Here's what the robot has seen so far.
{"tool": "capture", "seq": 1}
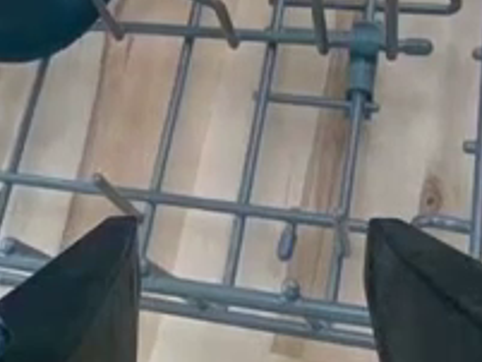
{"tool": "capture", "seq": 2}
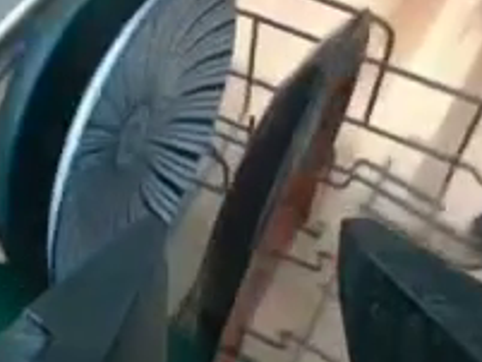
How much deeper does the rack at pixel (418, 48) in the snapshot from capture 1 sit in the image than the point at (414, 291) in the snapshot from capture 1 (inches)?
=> 8.2
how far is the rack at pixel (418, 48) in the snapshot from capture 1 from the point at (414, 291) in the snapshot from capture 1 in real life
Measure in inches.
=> 8.8
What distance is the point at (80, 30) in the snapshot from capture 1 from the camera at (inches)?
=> 11.5
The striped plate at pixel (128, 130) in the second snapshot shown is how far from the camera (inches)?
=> 17.2
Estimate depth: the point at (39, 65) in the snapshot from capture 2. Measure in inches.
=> 14.2
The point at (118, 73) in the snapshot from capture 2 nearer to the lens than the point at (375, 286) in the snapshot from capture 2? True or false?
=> False
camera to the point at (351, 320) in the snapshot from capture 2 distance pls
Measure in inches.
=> 4.0
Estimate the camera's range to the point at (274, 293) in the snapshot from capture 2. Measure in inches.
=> 20.8
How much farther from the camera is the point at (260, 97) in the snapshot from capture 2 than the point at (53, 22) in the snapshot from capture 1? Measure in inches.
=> 12.9
